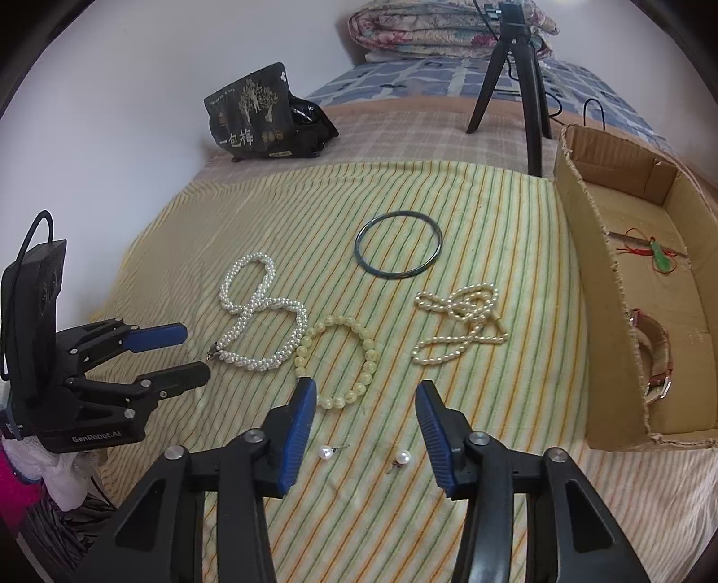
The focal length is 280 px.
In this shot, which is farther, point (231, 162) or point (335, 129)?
point (231, 162)

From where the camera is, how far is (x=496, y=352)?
5.89 inches

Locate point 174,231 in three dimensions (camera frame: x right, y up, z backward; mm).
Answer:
(-288, 124, -341)

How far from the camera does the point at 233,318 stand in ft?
0.724

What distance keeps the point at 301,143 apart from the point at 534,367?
364mm

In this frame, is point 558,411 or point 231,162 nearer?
point 558,411

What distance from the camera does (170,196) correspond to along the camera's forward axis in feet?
1.385

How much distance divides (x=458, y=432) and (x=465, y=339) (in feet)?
0.291

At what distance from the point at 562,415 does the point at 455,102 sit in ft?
1.521

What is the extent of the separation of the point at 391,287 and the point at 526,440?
0.435 ft

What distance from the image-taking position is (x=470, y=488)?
0.198 feet

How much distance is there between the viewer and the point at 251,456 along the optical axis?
6.6 centimetres

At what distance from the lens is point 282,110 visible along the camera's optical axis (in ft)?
0.905

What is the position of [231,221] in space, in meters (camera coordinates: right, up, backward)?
(-0.160, 0.111, -0.300)

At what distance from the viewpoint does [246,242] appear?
0.268 m

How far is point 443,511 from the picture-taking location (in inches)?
4.55

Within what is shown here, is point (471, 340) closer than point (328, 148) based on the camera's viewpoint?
Yes

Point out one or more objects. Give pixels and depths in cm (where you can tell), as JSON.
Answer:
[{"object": "yellow striped cloth", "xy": [448, 189], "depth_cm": 22.5}, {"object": "pale yellow bead bracelet", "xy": [336, 358]}, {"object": "dark green bangle", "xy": [398, 245]}, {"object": "leather-strap watch", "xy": [653, 354]}, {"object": "open brown cardboard box", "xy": [582, 250], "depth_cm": 14.2}, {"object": "red-corded green pendant", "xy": [663, 259]}]
